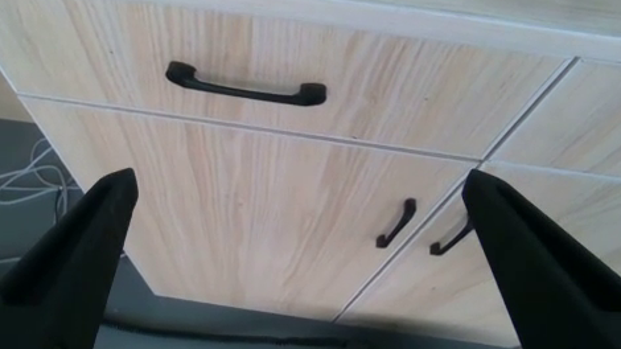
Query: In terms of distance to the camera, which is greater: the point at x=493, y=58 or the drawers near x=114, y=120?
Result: The drawers near x=114, y=120
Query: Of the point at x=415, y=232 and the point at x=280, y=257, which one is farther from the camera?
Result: The point at x=280, y=257
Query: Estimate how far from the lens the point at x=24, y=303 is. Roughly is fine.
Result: 75 millimetres
